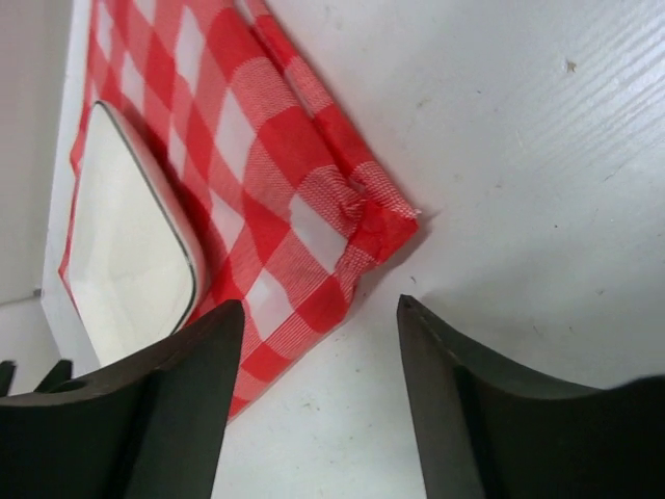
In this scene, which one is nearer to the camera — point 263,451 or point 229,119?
point 229,119

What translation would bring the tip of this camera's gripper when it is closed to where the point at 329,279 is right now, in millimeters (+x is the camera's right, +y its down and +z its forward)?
(3, -8, 30)

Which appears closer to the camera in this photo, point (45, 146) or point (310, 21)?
point (310, 21)

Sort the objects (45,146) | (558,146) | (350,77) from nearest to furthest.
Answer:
1. (558,146)
2. (350,77)
3. (45,146)

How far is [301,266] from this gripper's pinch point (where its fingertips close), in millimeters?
39

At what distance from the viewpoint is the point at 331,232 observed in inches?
6.37

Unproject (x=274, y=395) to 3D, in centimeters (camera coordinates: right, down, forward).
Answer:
(-3.7, 8.9, 25.6)

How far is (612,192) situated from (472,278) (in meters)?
0.052

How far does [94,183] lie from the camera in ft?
1.061

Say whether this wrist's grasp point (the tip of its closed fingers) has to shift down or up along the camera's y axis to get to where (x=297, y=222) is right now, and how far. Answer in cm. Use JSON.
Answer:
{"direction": "up", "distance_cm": 3.1}

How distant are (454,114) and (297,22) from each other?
8.9 cm

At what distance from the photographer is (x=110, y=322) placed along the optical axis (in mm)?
384

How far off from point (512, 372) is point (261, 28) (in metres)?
0.167

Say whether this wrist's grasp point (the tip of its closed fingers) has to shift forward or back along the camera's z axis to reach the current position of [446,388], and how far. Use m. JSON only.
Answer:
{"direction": "back", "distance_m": 0.062}

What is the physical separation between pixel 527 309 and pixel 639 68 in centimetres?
7.6

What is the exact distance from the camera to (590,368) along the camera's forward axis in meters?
0.128

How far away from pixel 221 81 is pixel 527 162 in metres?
0.134

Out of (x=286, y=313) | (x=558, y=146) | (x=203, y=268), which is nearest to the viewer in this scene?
(x=558, y=146)

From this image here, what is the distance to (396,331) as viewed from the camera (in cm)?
17.9

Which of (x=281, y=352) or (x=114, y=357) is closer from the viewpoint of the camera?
(x=281, y=352)

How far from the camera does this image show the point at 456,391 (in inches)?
3.13

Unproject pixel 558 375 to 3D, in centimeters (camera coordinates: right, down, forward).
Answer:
(7.4, 4.1, 13.5)

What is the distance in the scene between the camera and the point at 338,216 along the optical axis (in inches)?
6.09

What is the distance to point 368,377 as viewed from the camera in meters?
0.197

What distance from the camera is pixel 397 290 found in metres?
0.175

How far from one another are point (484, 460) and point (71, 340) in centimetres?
70.5

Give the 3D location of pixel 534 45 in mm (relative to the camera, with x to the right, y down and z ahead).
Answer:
(60, -62, 121)
